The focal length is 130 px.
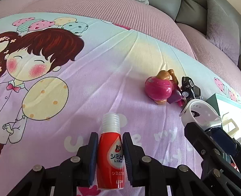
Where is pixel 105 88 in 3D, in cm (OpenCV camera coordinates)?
(-1.9, -1.3, 16.7)

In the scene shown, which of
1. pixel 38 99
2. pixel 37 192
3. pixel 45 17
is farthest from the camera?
pixel 45 17

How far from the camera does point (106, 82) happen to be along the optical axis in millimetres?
173

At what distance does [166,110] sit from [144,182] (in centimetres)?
13.4

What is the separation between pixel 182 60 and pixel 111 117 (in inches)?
10.18

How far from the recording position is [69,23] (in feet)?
0.773

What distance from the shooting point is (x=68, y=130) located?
12.6 cm

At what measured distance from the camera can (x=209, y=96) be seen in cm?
24.0

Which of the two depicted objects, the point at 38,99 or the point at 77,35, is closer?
the point at 38,99

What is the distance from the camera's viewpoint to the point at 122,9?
0.381m

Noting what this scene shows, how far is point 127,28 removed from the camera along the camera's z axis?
0.288 m

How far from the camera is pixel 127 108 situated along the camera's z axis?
162 millimetres

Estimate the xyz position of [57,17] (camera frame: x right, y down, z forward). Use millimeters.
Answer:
(-160, -217, 246)

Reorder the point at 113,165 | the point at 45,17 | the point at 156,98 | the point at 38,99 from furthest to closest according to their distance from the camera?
the point at 45,17 > the point at 156,98 > the point at 38,99 > the point at 113,165

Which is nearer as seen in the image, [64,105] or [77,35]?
[64,105]

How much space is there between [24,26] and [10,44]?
3.17 inches

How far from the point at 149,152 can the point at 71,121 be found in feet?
0.327

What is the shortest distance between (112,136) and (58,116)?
7.1cm

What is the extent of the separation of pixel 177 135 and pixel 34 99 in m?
0.201

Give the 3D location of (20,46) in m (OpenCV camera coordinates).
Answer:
(-0.180, -0.100, 0.160)

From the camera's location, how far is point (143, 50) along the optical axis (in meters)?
0.242

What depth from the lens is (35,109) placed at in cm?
12.6

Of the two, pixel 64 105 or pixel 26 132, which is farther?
pixel 64 105
